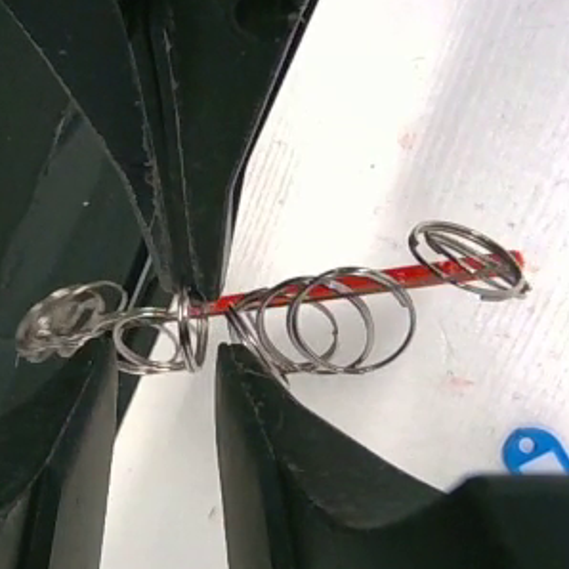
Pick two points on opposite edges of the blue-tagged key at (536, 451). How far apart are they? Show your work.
Actual size ≈ 2.2 cm
Endpoints: (503, 451), (564, 451)
Size in pixels = 564 − 503 = 61 px
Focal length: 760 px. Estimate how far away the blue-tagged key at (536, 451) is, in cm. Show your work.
Depth = focal length × actual size / size in pixels = 760 × 2.2 / 61 = 27.4 cm
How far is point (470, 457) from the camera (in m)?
0.300
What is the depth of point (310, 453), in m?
0.088
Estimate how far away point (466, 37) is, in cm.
30.4
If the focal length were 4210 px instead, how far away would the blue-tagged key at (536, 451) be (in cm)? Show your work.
Depth = focal length × actual size / size in pixels = 4210 × 2.2 / 61 = 151.8 cm
